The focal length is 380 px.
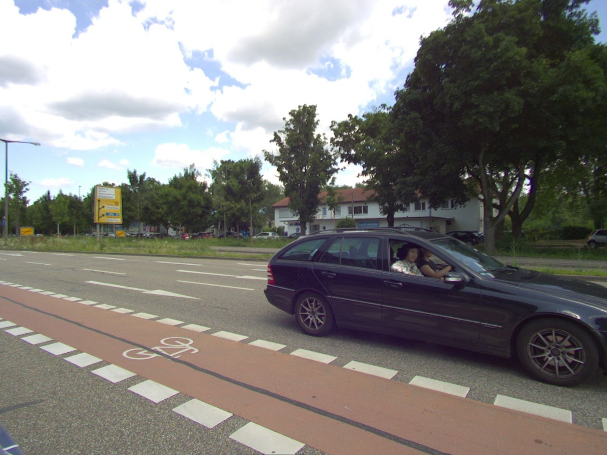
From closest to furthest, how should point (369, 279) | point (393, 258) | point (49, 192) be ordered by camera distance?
point (369, 279)
point (393, 258)
point (49, 192)

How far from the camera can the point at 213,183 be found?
6639cm

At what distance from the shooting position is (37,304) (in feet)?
24.5

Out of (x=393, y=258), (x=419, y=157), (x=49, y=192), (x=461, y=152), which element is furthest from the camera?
(x=49, y=192)

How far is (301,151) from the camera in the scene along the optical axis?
40.5 m

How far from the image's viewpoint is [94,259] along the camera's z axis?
19.9 metres

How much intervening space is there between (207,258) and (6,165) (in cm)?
2918

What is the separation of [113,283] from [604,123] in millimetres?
23673

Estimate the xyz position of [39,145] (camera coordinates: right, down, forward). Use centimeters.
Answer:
(-2659, -800, 3654)

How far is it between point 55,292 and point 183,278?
341 cm

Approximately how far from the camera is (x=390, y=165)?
3065 centimetres

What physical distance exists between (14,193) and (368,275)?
93.8 metres

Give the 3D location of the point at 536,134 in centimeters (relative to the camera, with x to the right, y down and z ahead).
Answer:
(1209, -470, 2046)

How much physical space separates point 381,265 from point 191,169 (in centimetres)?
5072

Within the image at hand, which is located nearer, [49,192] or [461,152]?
[461,152]

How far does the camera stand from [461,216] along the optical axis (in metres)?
51.6

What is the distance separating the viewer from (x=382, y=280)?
4685 mm

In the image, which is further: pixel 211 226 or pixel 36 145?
pixel 211 226

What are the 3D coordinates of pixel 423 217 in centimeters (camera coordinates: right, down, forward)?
(1693, -145, 5470)

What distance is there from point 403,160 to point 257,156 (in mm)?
12814

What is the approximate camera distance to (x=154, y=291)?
29.5 ft

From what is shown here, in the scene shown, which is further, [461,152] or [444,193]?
[444,193]

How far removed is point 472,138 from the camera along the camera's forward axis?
65.9 ft
